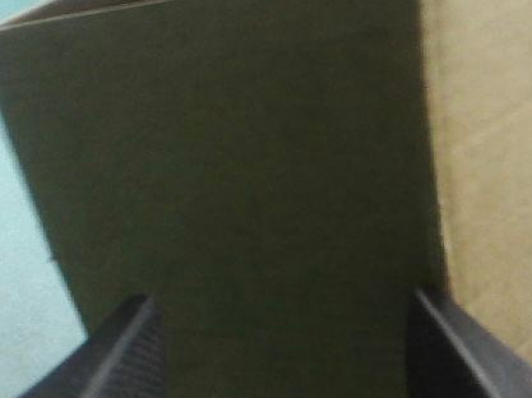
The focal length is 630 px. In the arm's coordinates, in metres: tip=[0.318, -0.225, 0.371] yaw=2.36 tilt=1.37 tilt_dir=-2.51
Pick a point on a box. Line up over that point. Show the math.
Box: pixel (329, 106)
Going straight down, the gripper lands: below the picture
Offset right in the picture ≈ -0.016 m
Offset up in the picture ≈ 0.021 m
Picture right, in the arm's axes = (cos(yaw), sin(yaw)) = (cos(2.36), sin(2.36)) = (-0.710, 0.704)
Picture up, in the arm's axes = (-sin(yaw), cos(yaw)) = (-0.704, -0.710)
Move = offset right × picture right + offset up × picture up = -0.016 × (-0.710, 0.704) + 0.021 × (-0.704, -0.710) = (-0.003, -0.026) m
Goal = tip + move = (0.318, -0.225) + (-0.003, -0.026) = (0.315, -0.251) m
Distance to move = √((-0.003)² + (-0.026)²) = 0.026 m
Lined up already (within 0.02 m)? 0.026 ≥ 0.02, so no
